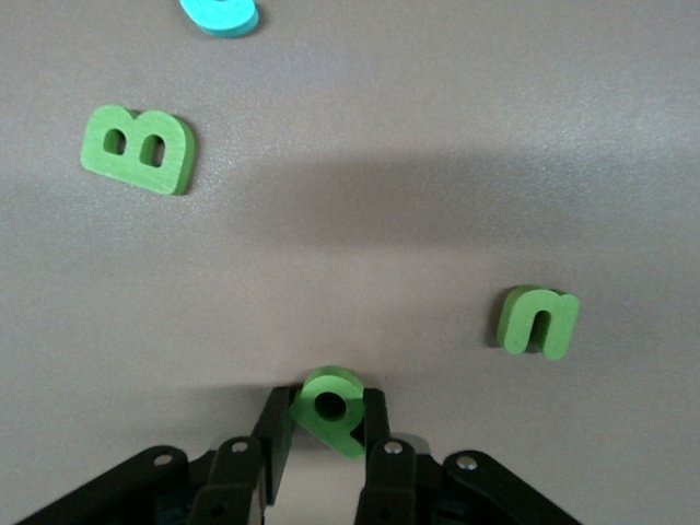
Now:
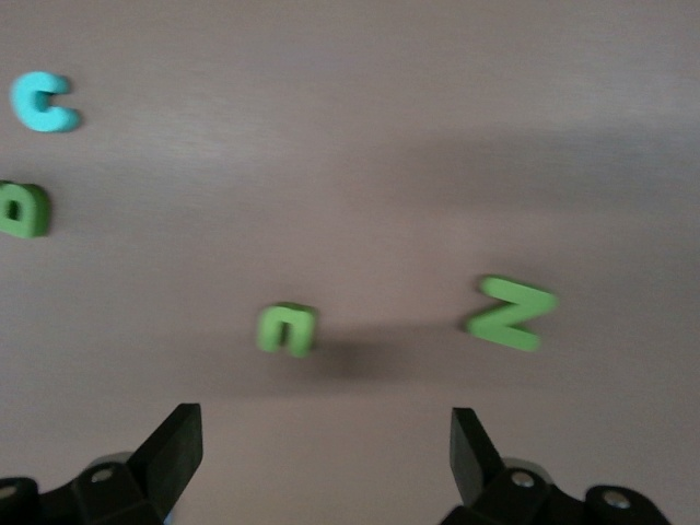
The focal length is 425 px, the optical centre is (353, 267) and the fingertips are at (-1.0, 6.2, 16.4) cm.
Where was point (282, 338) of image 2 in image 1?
[531, 336]
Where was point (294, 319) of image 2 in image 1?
[558, 306]
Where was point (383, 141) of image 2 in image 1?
out of view
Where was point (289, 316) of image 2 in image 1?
[551, 302]
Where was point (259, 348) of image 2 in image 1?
[506, 349]
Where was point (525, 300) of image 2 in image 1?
out of view
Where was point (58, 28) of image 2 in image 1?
out of view
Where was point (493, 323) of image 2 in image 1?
out of view
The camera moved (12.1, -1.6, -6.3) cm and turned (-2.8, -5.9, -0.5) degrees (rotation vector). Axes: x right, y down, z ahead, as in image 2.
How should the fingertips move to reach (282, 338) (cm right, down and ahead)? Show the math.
In image 1: (531, 336)
Lens distortion: small
Corrected for the turn = (531, 336) rotated by (2.8, 5.9, 0.5) degrees = (583, 320)
Disparity in x = 583 - 282 = 301 px
Pixels from centre = 583 - 353 = 230 px
Depth = (focal length * move right - pixels from centre * move ahead) / disparity = (425 * 12.1 - 230 * (-6.3)) / 301 = (5142.5 - (-1449)) / 301 = 6591.5 / 301 = 21.9 cm
Right of the camera = (x - centre x) * depth / focal length = (282 - 353) * 21.9 / 425 = -3.7 cm
Down from the camera = (y - centre y) * depth / focal length = (338 - 267) * 21.9 / 425 = 3.7 cm
From the fingertips = (right, down, depth) - fingertips = (-3.7, 3.7, 21.9) - (-1.0, 6.2, 16.4) = (-2.7, -2.5, 5.5) cm
Is that point where the fingertips would close? no
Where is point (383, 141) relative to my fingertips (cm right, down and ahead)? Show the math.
In image 1: out of view, so can't triangulate
Depth by eye ~ 18.4 cm
Right of the camera = (x - centre x) * depth / focal length = (383 - 353) * 18.4 / 425 = 1.3 cm
Down from the camera = (y - centre y) * depth / focal length = (141 - 267) * 18.4 / 425 = -5.5 cm
From the fingertips = (right, down, depth) - fingertips = (1.3, -5.5, 18.4) - (-1.0, 6.2, 16.4) = (2.3, -11.7, 2.0) cm
Is that point where the fingertips would close? no
